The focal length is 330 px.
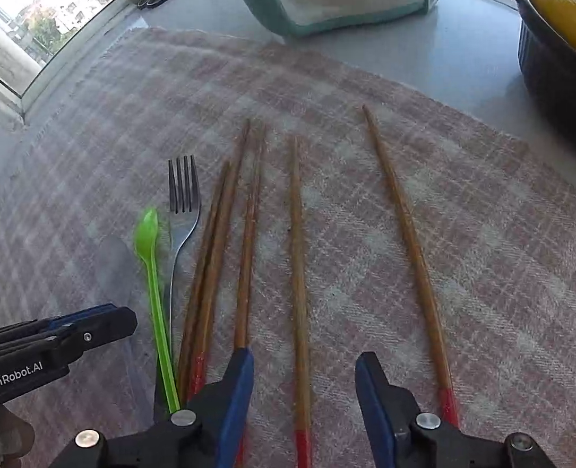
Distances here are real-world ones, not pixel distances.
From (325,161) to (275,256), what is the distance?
0.217 feet

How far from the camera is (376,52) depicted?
224 mm

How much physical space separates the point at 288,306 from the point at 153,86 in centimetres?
26.4

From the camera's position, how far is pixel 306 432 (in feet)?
0.458

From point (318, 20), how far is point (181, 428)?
0.279 metres

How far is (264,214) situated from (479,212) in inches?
4.90

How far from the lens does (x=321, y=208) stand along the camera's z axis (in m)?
0.185

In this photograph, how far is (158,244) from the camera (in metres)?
0.211

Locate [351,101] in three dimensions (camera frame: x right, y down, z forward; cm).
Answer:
(4.2, -9.2, 20.8)

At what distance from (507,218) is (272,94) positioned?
0.596 ft

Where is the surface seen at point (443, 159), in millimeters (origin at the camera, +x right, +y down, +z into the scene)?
(91, -46, 174)

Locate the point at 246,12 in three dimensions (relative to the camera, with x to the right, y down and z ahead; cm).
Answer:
(-4.8, -25.1, 30.4)

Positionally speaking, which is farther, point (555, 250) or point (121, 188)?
point (121, 188)

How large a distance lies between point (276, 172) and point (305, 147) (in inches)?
0.97

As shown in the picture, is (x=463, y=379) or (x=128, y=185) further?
(x=128, y=185)

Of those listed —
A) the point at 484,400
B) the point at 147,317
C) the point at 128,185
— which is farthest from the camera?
the point at 128,185

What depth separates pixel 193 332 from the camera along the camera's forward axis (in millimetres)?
179

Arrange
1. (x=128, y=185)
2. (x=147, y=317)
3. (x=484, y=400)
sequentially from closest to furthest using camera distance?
(x=484, y=400), (x=147, y=317), (x=128, y=185)

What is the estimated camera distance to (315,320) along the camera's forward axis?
0.164 m

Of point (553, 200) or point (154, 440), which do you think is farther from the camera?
point (553, 200)

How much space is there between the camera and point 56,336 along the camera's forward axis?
0.408 feet

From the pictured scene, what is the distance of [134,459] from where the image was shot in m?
0.061

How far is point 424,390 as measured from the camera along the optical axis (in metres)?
0.135
